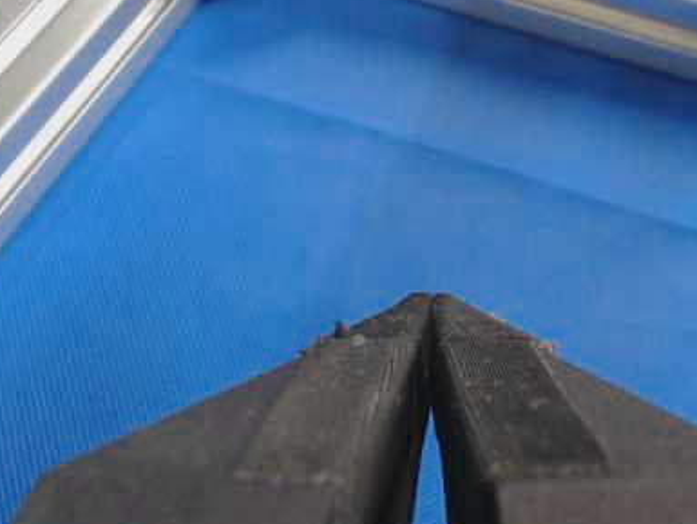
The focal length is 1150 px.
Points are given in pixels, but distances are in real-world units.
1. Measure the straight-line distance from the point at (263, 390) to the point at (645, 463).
approximately 3.7 cm
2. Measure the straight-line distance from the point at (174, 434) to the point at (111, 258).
approximately 20.5 cm
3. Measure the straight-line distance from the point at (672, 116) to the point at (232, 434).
approximately 26.4 cm
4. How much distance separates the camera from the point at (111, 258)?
approximately 28.8 cm
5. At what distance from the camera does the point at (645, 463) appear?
approximately 7.8 cm
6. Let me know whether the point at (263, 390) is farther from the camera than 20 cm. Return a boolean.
false
